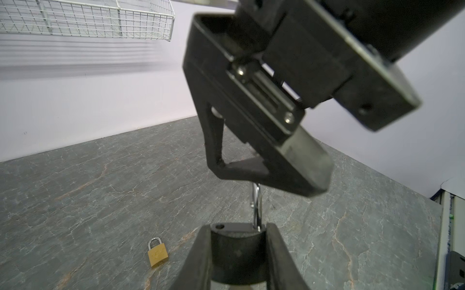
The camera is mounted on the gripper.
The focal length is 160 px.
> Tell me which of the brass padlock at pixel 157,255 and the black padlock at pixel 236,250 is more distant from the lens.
the brass padlock
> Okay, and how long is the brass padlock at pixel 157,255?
4 centimeters
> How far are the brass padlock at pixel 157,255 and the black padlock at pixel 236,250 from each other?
24 centimeters
